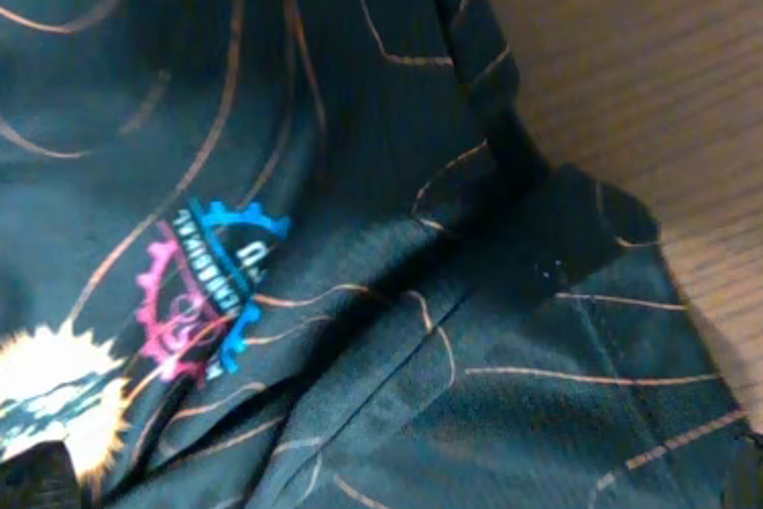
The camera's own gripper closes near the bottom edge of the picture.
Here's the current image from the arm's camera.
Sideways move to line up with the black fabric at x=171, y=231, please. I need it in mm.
48 millimetres to the left
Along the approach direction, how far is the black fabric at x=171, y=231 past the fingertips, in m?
Around 0.06 metres
